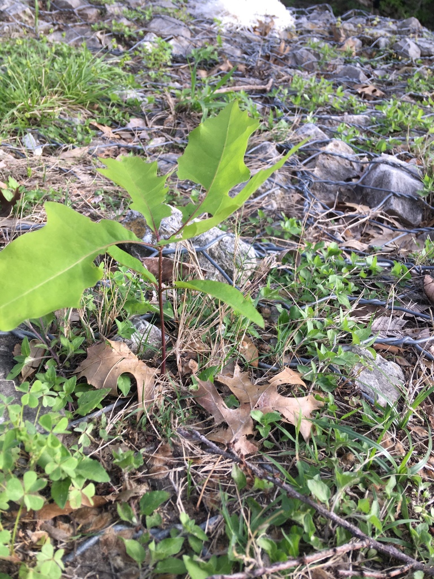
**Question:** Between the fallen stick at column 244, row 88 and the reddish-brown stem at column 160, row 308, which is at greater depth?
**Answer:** The fallen stick lies farther out.

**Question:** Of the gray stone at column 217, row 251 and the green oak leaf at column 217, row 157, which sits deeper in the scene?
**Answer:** The gray stone is further.

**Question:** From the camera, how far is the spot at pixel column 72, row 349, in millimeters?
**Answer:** Approximately 404 mm.

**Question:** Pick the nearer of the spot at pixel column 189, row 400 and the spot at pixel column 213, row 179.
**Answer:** The spot at pixel column 213, row 179, by the look of it.

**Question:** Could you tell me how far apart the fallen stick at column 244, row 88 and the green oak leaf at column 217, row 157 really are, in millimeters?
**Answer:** That's roughly 770 mm.

